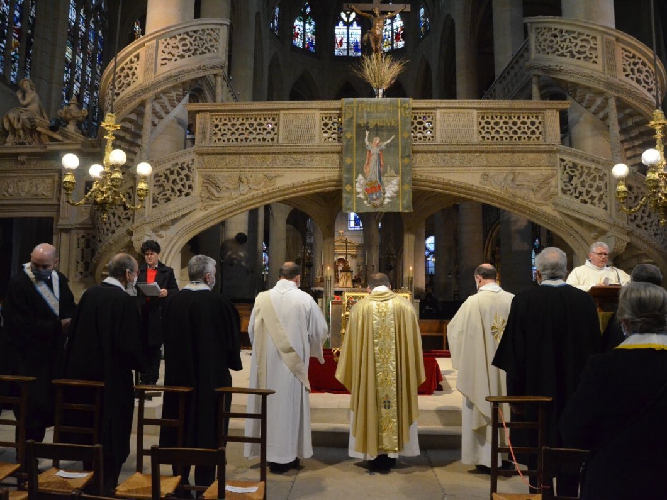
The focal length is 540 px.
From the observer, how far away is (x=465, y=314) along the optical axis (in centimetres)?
489

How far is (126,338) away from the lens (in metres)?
3.86

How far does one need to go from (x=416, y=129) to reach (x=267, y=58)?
13281 mm

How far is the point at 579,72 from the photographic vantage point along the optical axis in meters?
9.34

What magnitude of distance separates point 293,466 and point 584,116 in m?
8.35

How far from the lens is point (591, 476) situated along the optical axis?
1976 mm

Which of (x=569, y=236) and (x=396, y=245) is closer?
(x=569, y=236)

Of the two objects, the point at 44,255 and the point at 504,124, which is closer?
the point at 44,255

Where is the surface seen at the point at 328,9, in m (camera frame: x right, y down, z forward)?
(-0.23, -11.72, 26.35)

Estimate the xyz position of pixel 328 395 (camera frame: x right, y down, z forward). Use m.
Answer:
(-0.05, 1.70, 6.32)

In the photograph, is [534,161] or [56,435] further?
[534,161]

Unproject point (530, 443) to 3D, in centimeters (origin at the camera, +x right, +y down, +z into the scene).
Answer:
(137, 135, 377)

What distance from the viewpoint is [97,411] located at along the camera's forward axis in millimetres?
3685

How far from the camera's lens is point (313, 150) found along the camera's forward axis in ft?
32.0

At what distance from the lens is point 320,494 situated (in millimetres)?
4067

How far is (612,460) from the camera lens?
189cm

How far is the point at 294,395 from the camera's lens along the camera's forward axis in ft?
15.3

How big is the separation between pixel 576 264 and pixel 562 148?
82.0 inches

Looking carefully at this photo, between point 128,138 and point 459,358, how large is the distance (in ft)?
27.0

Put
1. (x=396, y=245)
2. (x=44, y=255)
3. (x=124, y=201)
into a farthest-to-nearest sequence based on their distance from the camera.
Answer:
1. (x=396, y=245)
2. (x=124, y=201)
3. (x=44, y=255)

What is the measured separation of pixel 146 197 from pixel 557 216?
23.0 ft

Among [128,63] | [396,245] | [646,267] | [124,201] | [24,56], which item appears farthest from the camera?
[396,245]

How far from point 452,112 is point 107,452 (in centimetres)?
808
